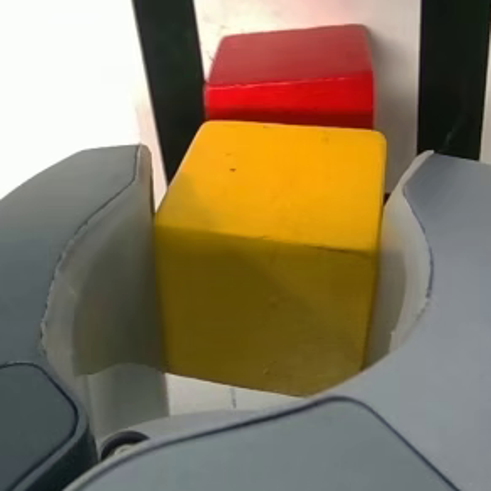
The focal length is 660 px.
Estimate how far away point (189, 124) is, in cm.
21.0
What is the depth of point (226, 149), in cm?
13.5
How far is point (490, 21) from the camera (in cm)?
17.7
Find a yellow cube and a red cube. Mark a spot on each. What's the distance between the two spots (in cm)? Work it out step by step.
Yellow cube: pixel (269, 213), depth: about 11.7 cm
Red cube: pixel (284, 76), depth: about 15.8 cm
Offset across the image: about 3.5 cm
Depth offset = 15.8 - 11.7 = 4.1 cm
Straight-line distance = sqrt(offset across the image^2 + depth offset^2) = sqrt(3.5^2 + 4.1^2) = 5.4 cm
